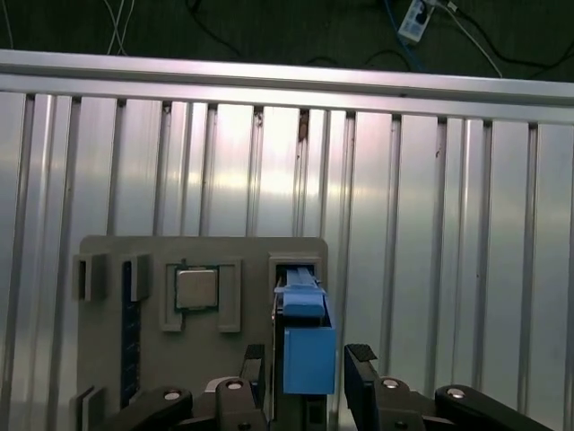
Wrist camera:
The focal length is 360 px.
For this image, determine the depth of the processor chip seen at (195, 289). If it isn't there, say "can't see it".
0.285 m
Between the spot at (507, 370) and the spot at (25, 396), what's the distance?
0.411 m
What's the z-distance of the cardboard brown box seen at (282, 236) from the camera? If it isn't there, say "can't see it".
can't see it
